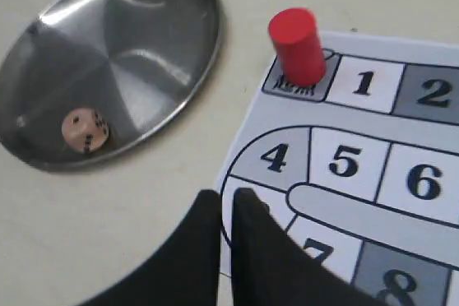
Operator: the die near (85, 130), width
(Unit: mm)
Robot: I'd say 38 millimeters.
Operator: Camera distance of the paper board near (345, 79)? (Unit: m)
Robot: Approximately 0.325 meters.
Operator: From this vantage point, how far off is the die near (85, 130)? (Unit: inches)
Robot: Estimated at 13.1 inches.
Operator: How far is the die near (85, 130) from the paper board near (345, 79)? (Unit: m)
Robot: About 0.214 meters apart.
